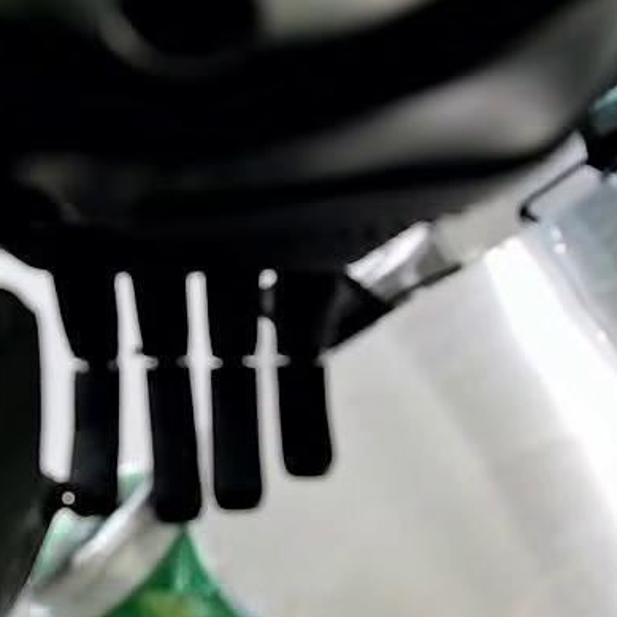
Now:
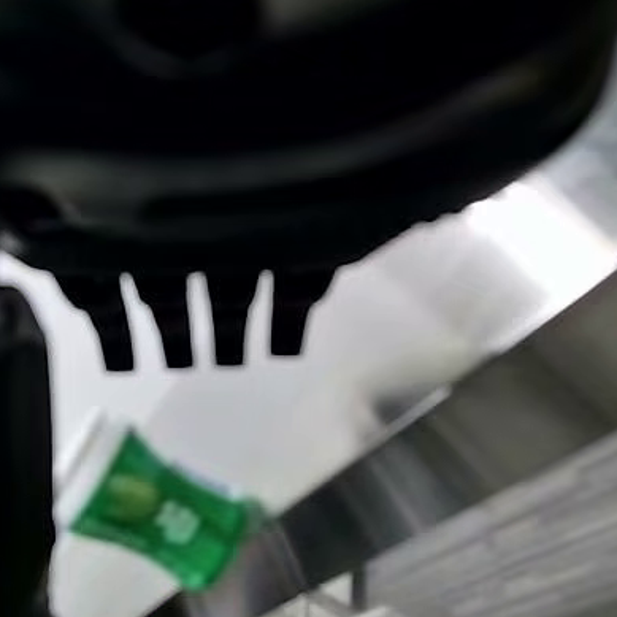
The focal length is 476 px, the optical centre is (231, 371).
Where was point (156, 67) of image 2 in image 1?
on the gripper
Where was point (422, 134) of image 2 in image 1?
on the gripper
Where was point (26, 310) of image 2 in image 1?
on the gripper
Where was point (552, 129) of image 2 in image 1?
on the gripper
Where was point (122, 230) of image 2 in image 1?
on the gripper
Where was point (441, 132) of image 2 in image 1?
on the gripper
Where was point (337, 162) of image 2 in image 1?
on the gripper
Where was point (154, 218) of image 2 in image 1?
on the gripper
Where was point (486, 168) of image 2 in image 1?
on the gripper
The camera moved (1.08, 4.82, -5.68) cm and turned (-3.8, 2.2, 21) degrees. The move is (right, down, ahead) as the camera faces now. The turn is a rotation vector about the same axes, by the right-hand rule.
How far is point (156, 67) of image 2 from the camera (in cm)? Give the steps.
In image 1: it moves with the camera, so can't triangulate
Depth by eye ~ 4.9 cm
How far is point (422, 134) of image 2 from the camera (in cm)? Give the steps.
In image 1: it moves with the camera, so can't triangulate
Depth by eye ~ 6.1 cm
